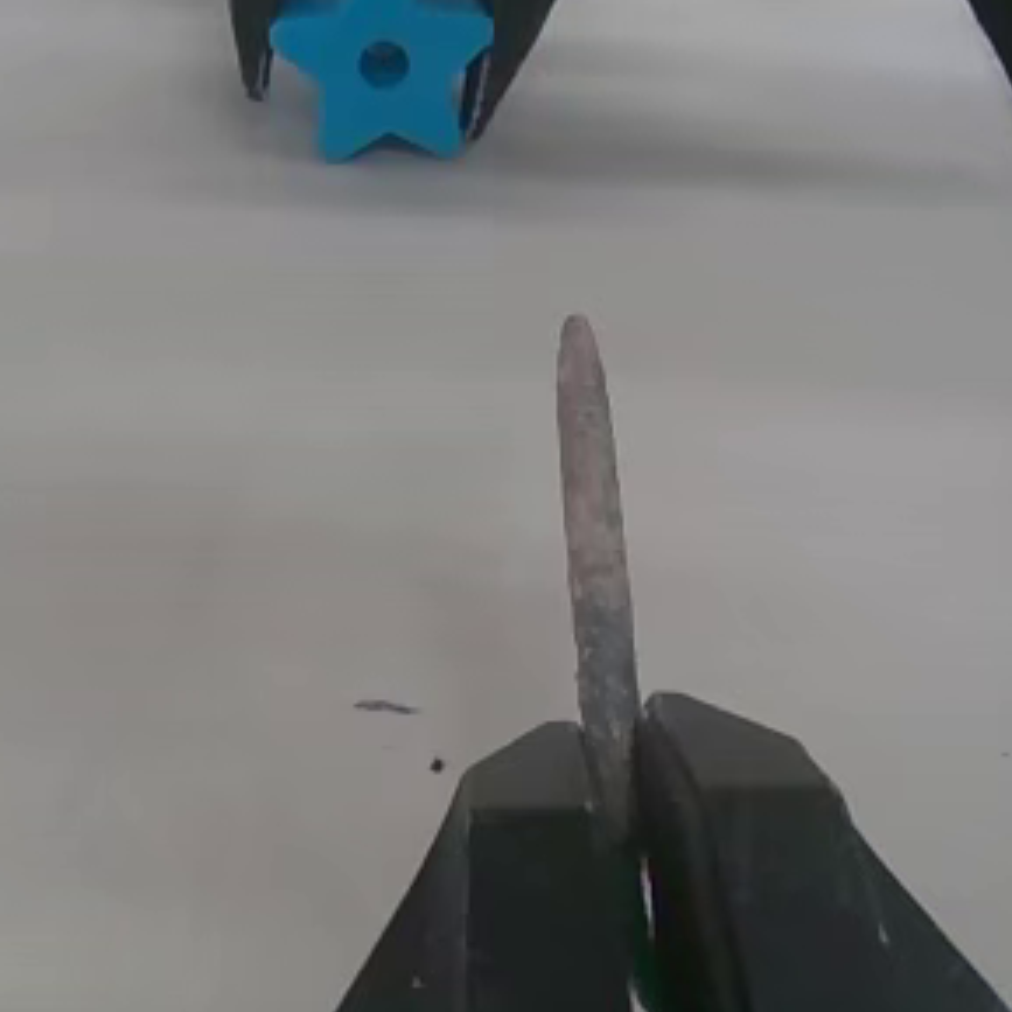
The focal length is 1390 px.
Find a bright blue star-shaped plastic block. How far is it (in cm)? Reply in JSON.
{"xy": [379, 22], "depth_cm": 20.5}
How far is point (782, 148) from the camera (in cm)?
23.2
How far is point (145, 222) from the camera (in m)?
0.205
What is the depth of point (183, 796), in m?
0.134
